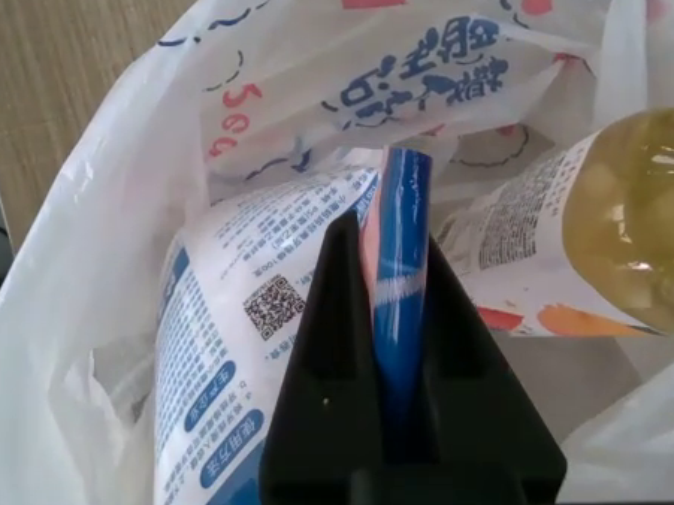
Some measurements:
The distance between the camera and point (242, 39) comes out to 15.8 centimeters.
The direct distance between point (405, 326) and point (383, 73) works out to 14.9 centimeters.
The range from the camera to point (265, 307) is 11.4 centimeters.
The actual distance between point (443, 190) and point (393, 59) is close to 9.0 centimeters.
Of the pair point (393, 59) and point (195, 63), the one farther out is point (393, 59).
Comparing point (443, 190) with point (383, 73), the nearer to the camera is point (383, 73).
Judging by eye, point (405, 326) is 8.2 centimeters from the camera.
